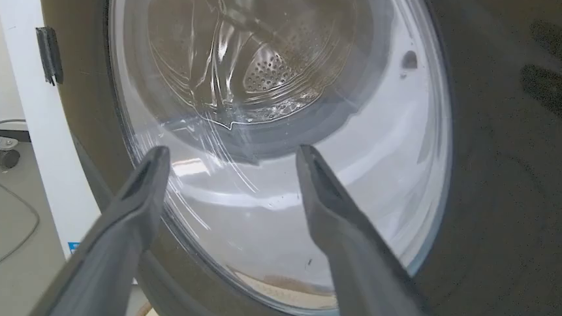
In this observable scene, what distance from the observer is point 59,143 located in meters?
0.394

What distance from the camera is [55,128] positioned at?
381 millimetres

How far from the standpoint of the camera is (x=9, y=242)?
0.627 metres

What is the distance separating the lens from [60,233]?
484 millimetres

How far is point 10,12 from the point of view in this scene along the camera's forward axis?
0.297 meters

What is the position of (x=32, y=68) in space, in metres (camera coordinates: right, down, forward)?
(-0.295, -0.105, 0.334)

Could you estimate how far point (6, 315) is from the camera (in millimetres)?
512

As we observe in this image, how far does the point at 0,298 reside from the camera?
1.745ft

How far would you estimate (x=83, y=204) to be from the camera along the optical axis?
1.503ft

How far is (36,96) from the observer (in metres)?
0.354

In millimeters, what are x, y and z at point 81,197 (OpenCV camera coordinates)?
(-303, 61, 449)
